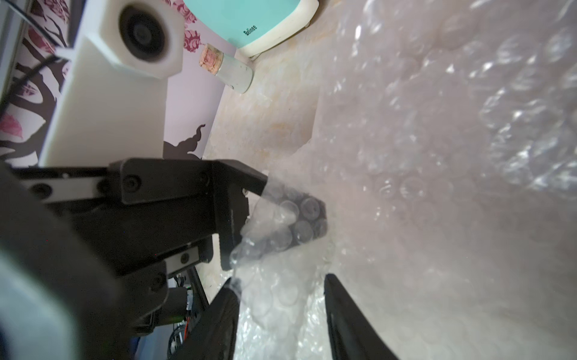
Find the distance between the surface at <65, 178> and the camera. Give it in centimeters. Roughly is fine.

Depth: 9 cm.

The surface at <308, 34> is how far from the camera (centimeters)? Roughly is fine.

Close to 36 cm.

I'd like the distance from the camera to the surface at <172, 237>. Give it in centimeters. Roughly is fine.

11 cm, roughly.

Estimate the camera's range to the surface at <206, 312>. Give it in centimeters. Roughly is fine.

7 cm or so.

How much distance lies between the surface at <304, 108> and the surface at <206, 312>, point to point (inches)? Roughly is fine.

Straight line: 12 in.

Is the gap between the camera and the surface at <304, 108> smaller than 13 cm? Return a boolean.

False

